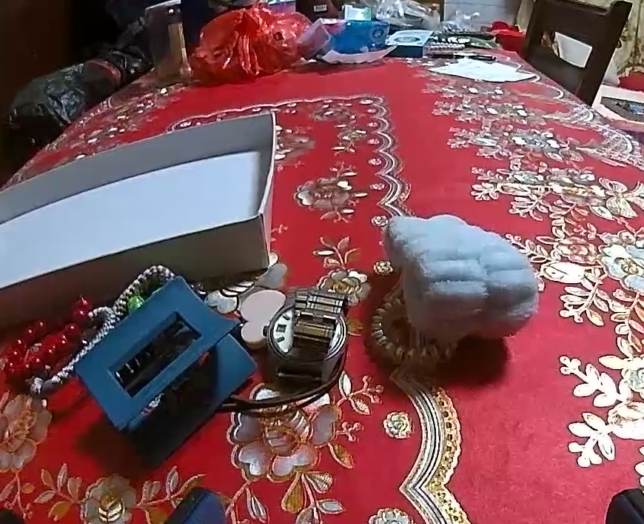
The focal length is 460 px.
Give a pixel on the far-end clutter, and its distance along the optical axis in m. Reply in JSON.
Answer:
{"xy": [249, 37], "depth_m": 0.742}

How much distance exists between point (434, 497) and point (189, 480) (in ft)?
0.311

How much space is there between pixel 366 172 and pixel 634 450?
0.920 feet

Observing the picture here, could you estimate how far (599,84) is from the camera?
0.649 m

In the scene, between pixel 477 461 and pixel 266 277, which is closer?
pixel 477 461

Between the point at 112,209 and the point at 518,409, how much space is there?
355 mm

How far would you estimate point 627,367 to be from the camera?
0.174m

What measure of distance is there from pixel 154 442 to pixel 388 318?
0.119 m

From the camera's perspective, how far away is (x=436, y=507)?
137 millimetres

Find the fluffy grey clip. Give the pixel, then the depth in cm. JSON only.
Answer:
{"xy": [463, 276], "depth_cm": 17.2}

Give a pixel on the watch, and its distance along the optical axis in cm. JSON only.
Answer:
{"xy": [307, 330], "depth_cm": 18.4}

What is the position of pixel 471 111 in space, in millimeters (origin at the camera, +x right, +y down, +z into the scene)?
(163, -181, 491)

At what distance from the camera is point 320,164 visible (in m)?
0.385

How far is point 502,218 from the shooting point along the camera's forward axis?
0.289 m

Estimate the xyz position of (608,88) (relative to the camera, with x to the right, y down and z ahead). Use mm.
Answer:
(1434, -1021, 1975)

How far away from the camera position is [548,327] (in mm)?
202

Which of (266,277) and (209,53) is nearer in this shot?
(266,277)

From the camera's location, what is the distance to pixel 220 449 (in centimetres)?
17.0

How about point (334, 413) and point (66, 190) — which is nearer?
point (334, 413)

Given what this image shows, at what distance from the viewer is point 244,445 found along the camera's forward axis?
0.170m
